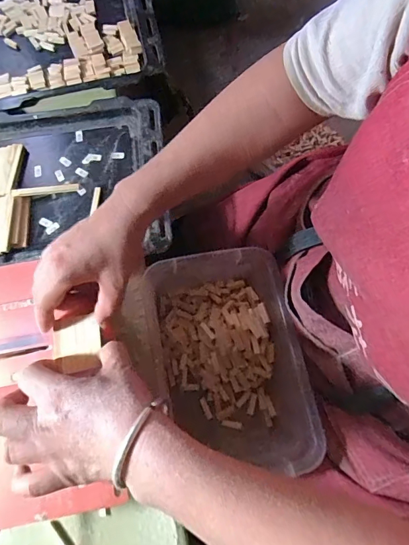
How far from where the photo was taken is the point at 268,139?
14.93 inches

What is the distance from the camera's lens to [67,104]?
0.60 m

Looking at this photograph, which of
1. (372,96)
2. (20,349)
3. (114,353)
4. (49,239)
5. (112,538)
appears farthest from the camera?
(49,239)

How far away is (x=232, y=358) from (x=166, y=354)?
0.10 m

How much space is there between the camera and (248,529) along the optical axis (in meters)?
0.28

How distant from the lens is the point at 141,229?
1.214 ft

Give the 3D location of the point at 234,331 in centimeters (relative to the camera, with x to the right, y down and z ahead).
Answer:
(4.0, 7.7, 58.3)

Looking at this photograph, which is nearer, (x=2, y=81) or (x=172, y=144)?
(x=172, y=144)

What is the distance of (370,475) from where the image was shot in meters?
0.50

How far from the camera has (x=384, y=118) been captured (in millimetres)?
267

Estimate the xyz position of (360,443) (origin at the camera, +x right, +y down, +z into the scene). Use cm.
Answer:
(17.6, 18.9, 50.8)

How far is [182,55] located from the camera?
1335 millimetres

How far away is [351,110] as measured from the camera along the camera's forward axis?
1.143ft

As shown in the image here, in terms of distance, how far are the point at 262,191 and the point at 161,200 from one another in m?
0.26

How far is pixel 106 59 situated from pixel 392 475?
0.69 meters

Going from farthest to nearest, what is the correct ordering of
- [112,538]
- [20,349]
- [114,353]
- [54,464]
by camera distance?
[112,538], [20,349], [114,353], [54,464]

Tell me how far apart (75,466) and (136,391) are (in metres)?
0.07

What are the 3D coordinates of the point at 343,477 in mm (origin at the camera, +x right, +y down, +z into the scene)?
(165, 238, 539)

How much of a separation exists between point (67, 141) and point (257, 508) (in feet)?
1.74

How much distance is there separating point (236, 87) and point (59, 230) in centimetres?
34.1

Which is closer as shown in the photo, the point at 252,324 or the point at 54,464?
the point at 54,464

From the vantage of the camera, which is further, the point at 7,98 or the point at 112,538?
the point at 7,98

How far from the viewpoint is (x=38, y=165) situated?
23.36 inches
